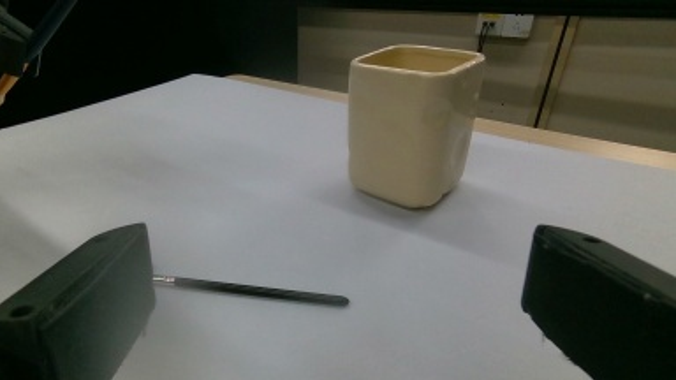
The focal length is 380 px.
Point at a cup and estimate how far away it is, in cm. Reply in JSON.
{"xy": [416, 83], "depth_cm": 25.2}
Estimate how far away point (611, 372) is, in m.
0.066
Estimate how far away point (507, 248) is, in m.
0.264
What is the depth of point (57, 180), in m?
0.391
